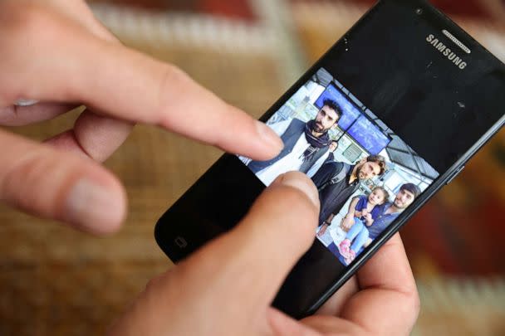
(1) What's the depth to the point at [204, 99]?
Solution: It's 0.257 meters away.
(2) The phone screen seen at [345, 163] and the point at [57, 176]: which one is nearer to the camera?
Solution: The nearer one is the point at [57, 176].
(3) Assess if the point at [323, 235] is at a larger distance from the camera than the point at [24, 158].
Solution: Yep.
